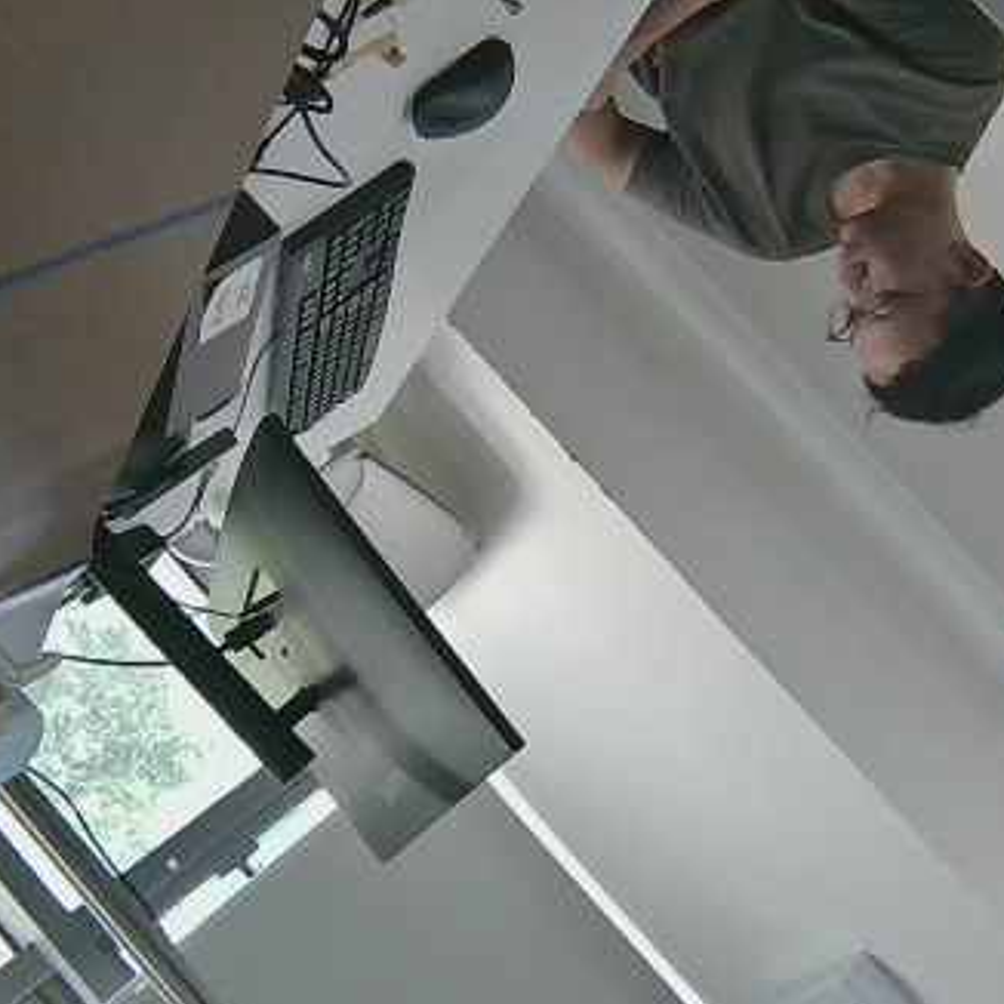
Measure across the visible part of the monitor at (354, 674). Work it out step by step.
True size ≈ 31.4 cm
Edges: (228, 507), (451, 802)
Size in pixels = √((451 - 228)² + (802 - 507)²) = 370 px
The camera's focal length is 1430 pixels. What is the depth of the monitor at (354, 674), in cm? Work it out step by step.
Depth = focal length · true size / size in pixels = 1430 · 31.4 / 370 = 121.4 cm
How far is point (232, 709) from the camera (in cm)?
126.0
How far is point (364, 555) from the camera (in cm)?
106.7
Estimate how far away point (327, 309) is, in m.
1.359
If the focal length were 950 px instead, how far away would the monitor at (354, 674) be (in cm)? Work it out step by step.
Depth = focal length · true size / size in pixels = 950 · 31.4 / 370 = 80.6 cm
